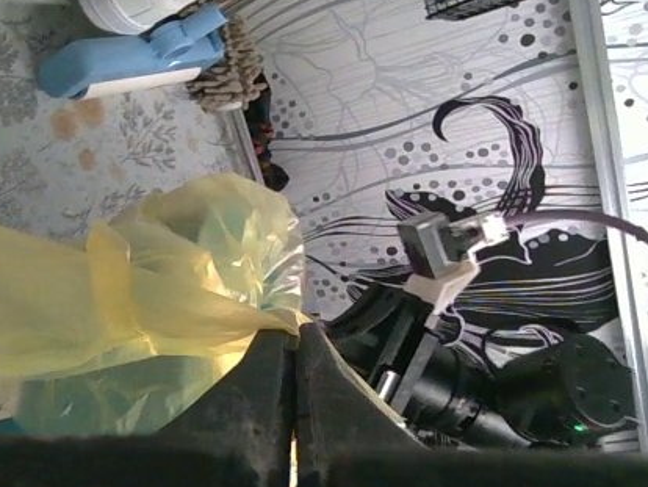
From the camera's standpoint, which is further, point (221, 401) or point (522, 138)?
point (522, 138)

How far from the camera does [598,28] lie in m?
0.711

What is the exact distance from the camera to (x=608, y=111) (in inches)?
28.86

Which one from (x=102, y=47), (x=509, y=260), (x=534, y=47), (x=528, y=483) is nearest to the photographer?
(x=528, y=483)

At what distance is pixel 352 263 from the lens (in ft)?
3.079

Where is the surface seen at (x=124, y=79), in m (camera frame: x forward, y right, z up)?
(0.601, -0.198, 0.163)

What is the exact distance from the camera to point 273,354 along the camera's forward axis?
0.370ft

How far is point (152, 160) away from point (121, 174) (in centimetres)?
5.6

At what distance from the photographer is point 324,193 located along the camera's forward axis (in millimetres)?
925

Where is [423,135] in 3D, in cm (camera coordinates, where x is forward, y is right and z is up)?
(83.9, 13.4, 14.6)

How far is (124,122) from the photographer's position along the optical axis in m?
0.651

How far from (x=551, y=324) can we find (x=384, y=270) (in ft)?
0.805

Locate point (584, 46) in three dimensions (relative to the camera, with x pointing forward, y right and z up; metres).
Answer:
(0.723, 0.302, 0.228)

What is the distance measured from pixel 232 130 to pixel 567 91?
42.5 cm

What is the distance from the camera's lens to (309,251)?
96.5 cm

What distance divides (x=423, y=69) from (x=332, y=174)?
0.651 feet

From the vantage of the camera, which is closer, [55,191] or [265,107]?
[55,191]

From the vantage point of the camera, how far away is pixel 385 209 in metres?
0.893

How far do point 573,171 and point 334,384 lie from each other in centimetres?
74.4

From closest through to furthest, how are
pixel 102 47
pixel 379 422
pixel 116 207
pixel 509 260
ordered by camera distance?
1. pixel 379 422
2. pixel 102 47
3. pixel 116 207
4. pixel 509 260

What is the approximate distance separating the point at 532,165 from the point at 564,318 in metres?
0.210

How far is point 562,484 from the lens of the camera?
0.111ft

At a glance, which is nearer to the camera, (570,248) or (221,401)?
(221,401)
